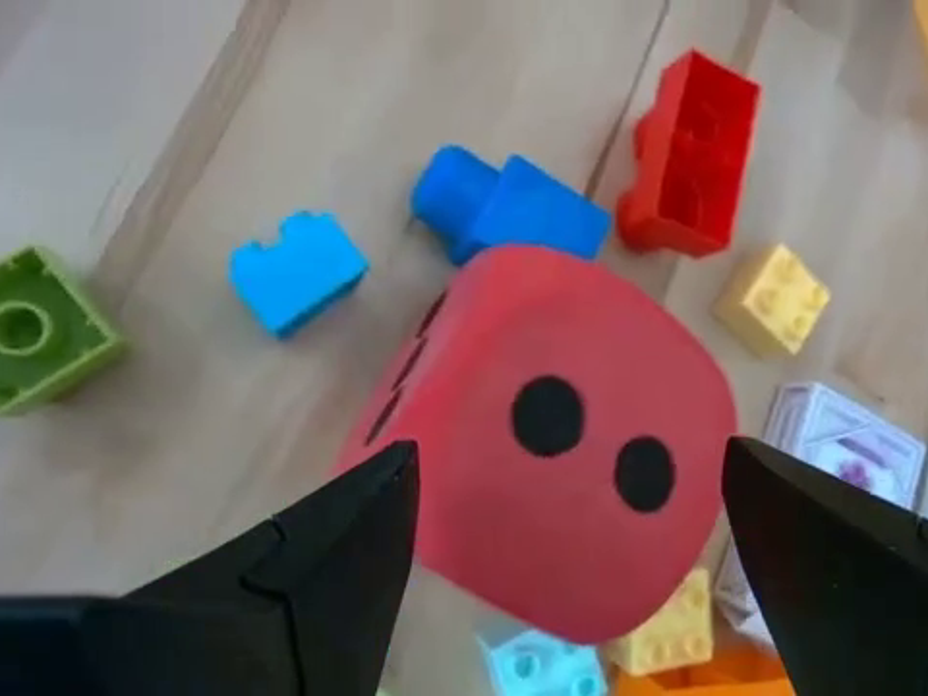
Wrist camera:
How much up-down offset separates the red die from the TCP's approach line in the tool frame? Report lengths in meters. Leave out the unit. Use signs: + is up.
-0.015
tcp to the card along the approach axis, how far
Report lengths in meters. Leave out the unit.
0.122
which way to nudge the arm for the card, left or right
right
Along the approach direction, how far is the red die past the fingertips? Report lengths in meters. Leave out the unit.
0.025
